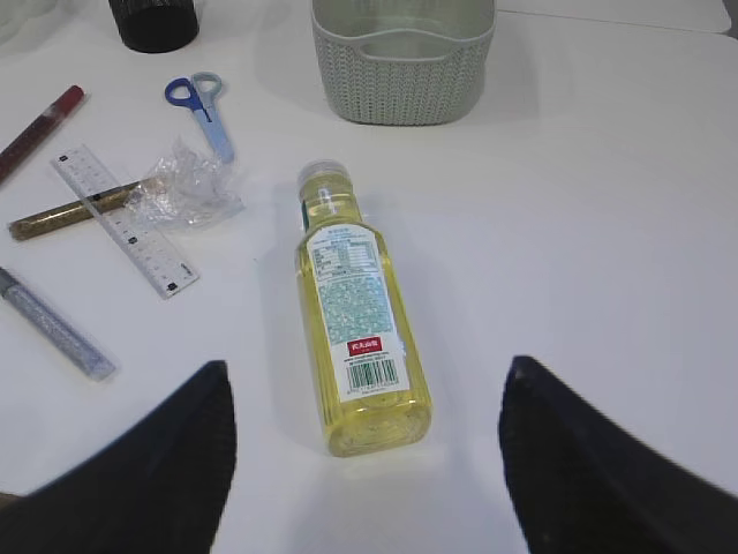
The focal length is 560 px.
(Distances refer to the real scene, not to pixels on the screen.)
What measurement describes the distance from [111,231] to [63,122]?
15.4cm

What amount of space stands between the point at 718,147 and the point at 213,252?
43.6cm

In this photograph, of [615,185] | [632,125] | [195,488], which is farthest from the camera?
[632,125]

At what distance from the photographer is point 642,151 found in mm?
493

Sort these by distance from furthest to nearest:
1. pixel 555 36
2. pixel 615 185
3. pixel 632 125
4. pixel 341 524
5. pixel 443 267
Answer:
pixel 555 36 > pixel 632 125 > pixel 615 185 > pixel 443 267 > pixel 341 524

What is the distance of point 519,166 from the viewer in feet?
1.575

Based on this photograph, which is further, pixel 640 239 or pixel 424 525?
pixel 640 239

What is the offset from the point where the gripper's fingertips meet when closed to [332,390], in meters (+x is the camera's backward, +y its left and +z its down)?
(-0.169, 0.019, 0.044)

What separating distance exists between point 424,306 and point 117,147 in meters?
0.299

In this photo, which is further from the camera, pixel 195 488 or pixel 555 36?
pixel 555 36

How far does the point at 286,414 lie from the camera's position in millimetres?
343

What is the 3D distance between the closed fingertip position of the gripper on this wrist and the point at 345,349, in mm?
182

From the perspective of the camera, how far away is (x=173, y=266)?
406 millimetres

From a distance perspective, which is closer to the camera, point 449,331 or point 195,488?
point 195,488

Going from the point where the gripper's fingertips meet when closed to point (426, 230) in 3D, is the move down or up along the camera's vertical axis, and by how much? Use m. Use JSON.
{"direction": "up", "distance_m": 0.045}

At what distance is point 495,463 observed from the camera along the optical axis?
0.327 meters

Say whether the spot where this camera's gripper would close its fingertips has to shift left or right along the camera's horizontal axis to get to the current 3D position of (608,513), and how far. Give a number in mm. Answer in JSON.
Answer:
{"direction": "right", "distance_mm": 32}

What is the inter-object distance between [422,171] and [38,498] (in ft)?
1.398

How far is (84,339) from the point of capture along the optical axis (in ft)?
1.216

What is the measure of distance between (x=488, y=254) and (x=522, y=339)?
73 millimetres

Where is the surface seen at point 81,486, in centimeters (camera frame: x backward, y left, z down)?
(-7.3, 3.7, 2.9)

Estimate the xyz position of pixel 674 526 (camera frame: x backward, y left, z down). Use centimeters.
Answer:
(-6.3, -3.4, 3.0)

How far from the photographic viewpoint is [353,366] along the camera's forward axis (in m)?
0.294

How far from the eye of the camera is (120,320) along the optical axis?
38.1 centimetres

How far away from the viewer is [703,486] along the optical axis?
0.241 ft

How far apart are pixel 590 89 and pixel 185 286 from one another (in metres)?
0.415

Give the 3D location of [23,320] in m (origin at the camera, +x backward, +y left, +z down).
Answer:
(-0.379, 0.231, 0.043)
